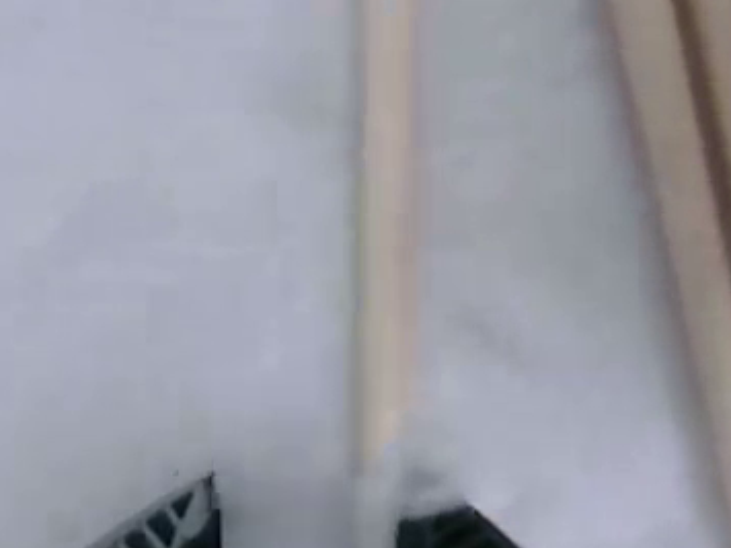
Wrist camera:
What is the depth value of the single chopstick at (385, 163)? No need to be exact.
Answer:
It's roughly 5in from the lens.
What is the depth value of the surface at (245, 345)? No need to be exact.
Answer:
It's roughly 6in from the lens.
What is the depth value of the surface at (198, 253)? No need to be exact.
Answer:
It's roughly 6in from the lens.
